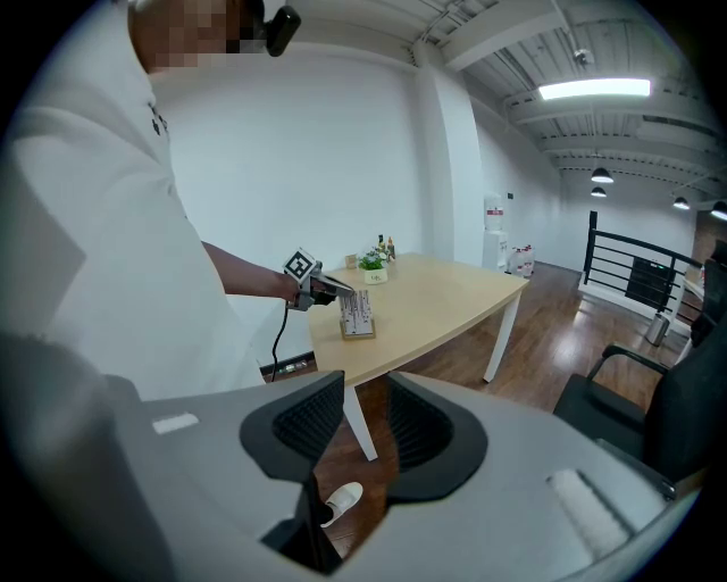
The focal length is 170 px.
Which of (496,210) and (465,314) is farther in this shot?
(496,210)

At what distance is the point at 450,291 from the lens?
703mm

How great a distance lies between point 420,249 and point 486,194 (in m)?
1.130

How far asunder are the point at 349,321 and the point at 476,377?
1113 mm

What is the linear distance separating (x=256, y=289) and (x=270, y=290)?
38 millimetres

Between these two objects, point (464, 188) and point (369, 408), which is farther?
point (464, 188)

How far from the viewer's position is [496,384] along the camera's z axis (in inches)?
36.07

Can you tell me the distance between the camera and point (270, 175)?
91.0cm

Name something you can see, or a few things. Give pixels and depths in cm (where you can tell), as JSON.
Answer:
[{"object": "white shoe", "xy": [341, 497]}, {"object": "card stand", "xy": [358, 313], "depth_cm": 48.7}]

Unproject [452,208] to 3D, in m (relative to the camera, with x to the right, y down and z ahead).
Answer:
(0.749, -0.690, 1.303)

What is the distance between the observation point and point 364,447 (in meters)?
0.593

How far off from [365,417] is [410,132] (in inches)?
86.69

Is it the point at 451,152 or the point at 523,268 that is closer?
the point at 451,152

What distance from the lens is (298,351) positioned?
4.267 feet

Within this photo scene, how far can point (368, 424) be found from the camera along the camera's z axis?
32.89 inches

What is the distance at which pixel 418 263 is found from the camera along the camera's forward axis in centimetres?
116.6

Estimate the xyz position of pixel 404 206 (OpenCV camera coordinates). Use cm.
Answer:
(34.2, -71.5, 138.2)

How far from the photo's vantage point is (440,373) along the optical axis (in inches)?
43.54
